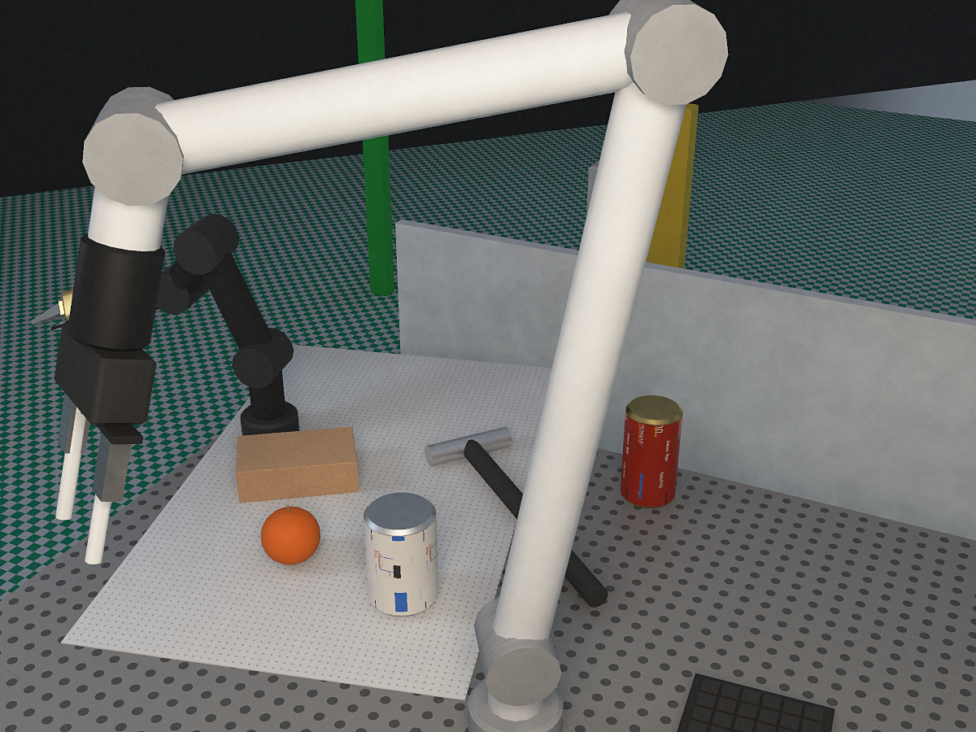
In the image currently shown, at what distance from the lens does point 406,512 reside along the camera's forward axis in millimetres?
1156

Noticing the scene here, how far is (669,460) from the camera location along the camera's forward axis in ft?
4.350

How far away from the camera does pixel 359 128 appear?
775mm

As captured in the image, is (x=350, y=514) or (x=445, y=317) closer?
(x=350, y=514)

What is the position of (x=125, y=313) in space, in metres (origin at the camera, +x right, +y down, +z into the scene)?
(-0.257, -0.037, 0.808)

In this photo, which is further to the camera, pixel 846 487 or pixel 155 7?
pixel 155 7

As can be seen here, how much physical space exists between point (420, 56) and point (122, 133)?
0.676 feet

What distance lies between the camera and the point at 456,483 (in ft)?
4.593

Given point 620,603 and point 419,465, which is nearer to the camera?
point 620,603

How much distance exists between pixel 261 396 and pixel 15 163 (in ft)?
10.504

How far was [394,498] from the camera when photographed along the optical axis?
1178 mm

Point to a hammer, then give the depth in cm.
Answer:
(509, 494), 133.7 cm

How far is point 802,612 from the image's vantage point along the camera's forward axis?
118.9 cm

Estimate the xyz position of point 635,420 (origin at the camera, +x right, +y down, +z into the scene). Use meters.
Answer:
(0.169, 0.063, 1.307)

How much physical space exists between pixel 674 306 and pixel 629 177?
92.4cm

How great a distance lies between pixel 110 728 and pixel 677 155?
1841 mm

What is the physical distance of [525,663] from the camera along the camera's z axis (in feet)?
3.160

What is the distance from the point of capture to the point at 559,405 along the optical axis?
87.2 cm
